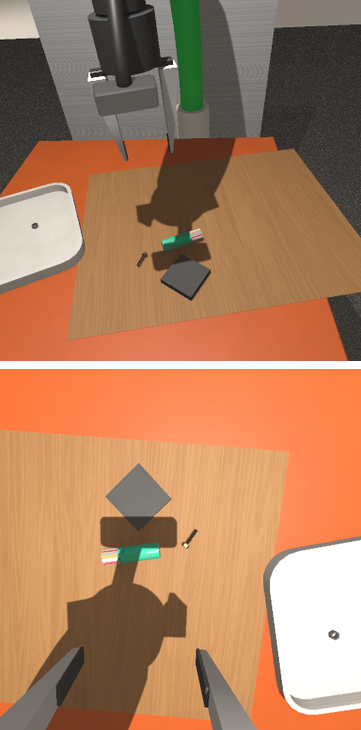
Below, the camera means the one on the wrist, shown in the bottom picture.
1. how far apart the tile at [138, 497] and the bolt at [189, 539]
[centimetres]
7.4
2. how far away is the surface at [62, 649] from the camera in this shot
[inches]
11.1
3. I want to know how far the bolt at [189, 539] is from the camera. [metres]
0.263
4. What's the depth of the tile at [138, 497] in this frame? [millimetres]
250
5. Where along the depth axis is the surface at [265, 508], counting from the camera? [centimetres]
26.6
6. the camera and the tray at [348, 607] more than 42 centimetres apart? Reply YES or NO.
NO
